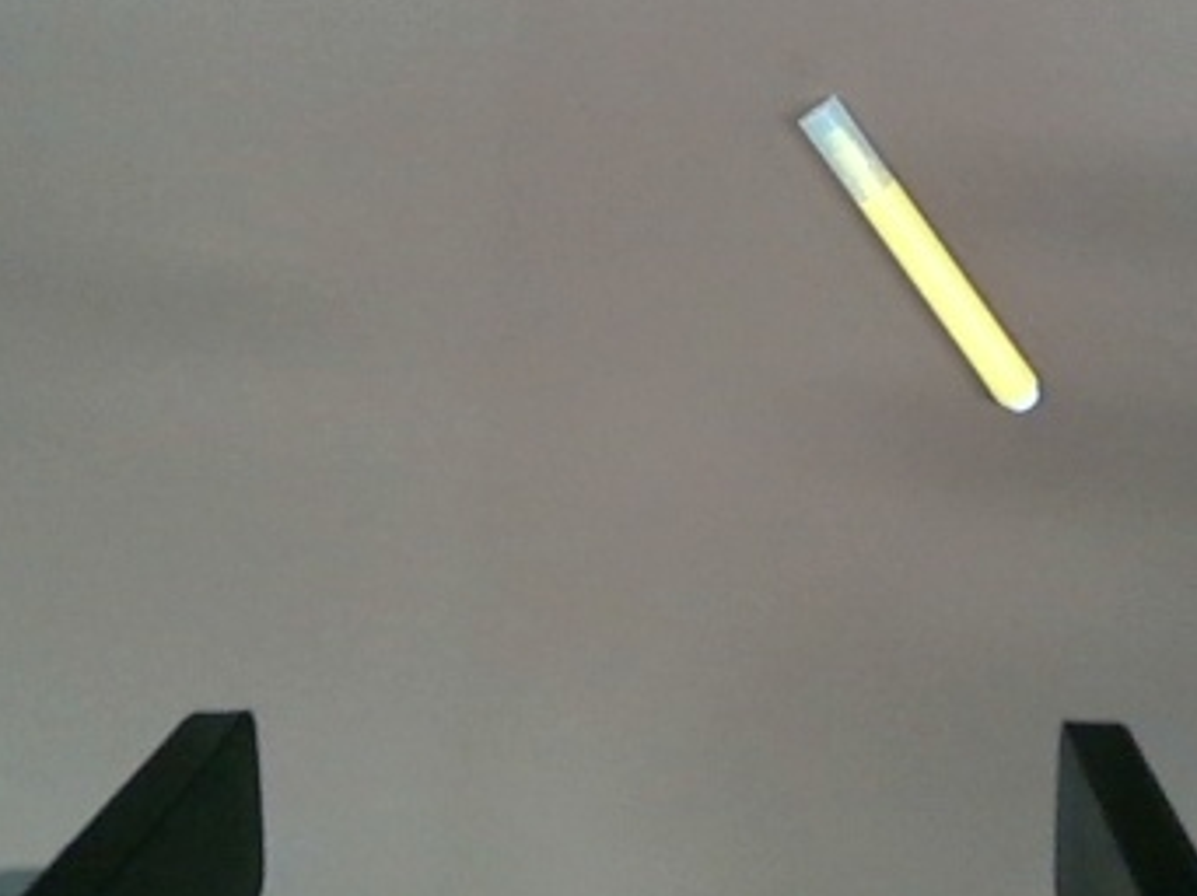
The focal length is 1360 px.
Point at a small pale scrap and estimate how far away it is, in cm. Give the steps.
Location: (999, 362)
Endpoints: (815, 106), (1031, 408)
Span in pixels = √((1031 - 815)² + (408 - 106)²) = 371 px
True span ≈ 13.7 cm
Depth = focal length · true span / span in pixels = 1360 · 13.7 / 371 = 50.2 cm
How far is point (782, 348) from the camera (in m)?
0.491
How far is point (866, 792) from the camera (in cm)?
54.8
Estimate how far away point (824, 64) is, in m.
0.461
